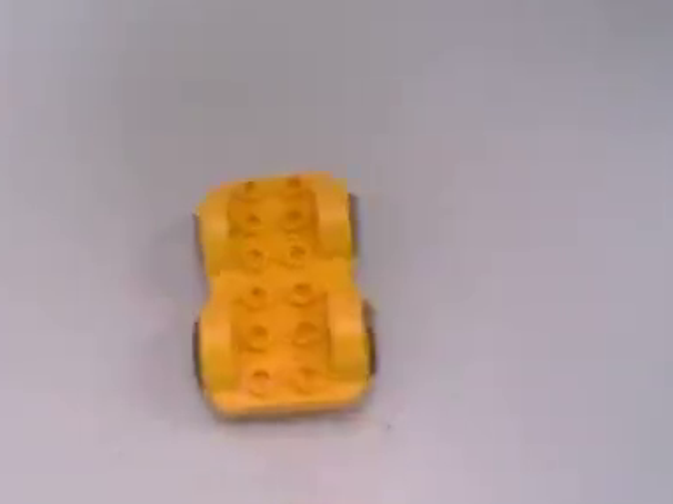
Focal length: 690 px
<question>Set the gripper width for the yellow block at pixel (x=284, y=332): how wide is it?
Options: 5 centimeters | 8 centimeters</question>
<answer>5 centimeters</answer>
